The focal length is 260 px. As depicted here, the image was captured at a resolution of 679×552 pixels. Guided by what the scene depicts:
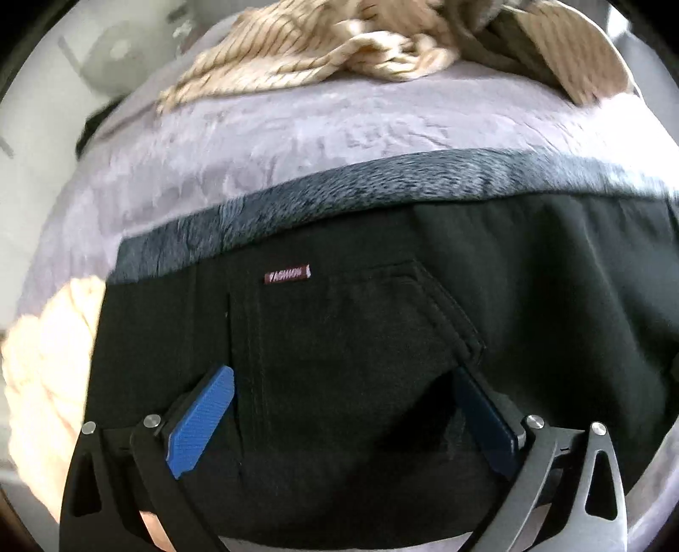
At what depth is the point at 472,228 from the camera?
12.1cm

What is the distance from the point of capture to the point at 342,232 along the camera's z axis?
13.1 centimetres

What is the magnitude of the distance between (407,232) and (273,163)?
0.100 metres

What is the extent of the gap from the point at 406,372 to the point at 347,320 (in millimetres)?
34

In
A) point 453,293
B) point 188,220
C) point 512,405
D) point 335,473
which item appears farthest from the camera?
point 188,220

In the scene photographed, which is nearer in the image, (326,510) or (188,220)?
(326,510)

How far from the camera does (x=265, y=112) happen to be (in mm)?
194

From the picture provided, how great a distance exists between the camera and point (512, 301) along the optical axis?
105mm

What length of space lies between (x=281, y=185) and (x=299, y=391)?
115 millimetres

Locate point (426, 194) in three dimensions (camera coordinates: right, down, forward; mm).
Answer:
(46, -52, 131)

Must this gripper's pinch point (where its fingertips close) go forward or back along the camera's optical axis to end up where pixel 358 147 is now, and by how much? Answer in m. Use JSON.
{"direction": "forward", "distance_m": 0.023}

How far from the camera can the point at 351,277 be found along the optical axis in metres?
0.121

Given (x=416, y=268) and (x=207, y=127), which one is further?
(x=207, y=127)

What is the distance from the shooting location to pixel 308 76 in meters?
0.211

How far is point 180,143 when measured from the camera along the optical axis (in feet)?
0.678

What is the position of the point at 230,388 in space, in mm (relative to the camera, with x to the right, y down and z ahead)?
(-50, 44, 104)

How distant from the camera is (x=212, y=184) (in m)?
0.159

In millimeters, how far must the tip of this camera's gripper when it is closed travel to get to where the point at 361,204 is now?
81

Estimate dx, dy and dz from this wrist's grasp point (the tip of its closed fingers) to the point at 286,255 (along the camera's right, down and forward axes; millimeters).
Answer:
(-28, -52, 0)

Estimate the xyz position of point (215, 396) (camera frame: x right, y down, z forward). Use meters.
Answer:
(-0.049, 0.042, 0.088)

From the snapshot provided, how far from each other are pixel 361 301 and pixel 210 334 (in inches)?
3.00

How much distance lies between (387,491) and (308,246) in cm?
12.0

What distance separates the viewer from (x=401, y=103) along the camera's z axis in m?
0.174

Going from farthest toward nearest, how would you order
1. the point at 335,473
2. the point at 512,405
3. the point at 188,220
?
the point at 188,220 → the point at 335,473 → the point at 512,405

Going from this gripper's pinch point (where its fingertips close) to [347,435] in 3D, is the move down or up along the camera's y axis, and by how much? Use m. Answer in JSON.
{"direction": "down", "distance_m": 0.024}

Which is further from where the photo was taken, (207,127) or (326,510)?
(207,127)
